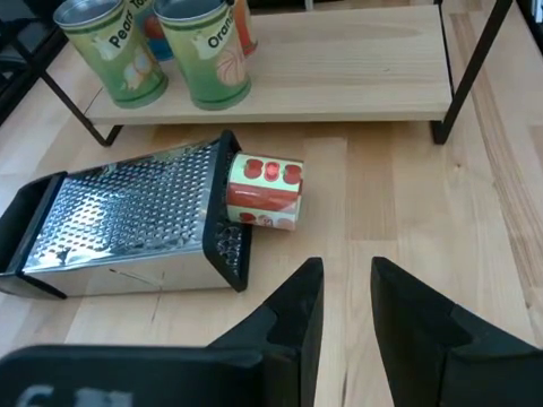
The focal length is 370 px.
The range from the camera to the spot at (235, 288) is 306 millimetres.
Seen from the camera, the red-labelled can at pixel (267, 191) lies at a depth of 299 millimetres.
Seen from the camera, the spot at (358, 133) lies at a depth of 398 millimetres.
